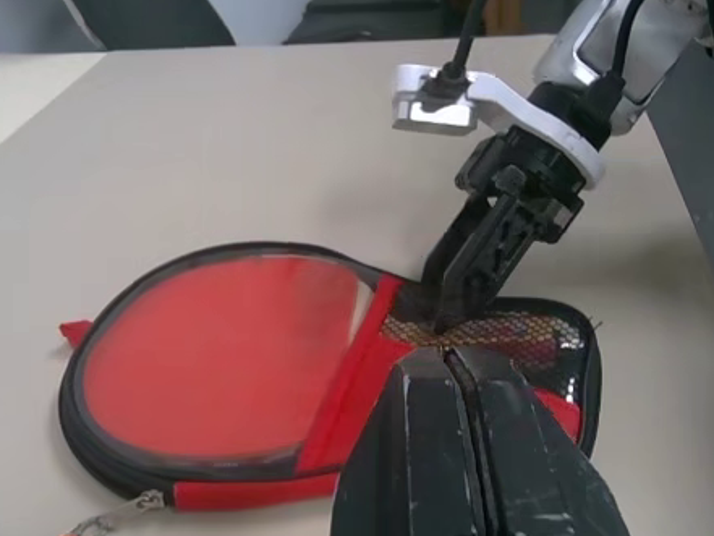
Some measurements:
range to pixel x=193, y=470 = 11.1 in.
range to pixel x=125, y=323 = 14.5 in.
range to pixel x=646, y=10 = 11.4 in.
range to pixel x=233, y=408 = 12.3 in.
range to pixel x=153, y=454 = 11.5 in.
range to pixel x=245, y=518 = 10.6 in.
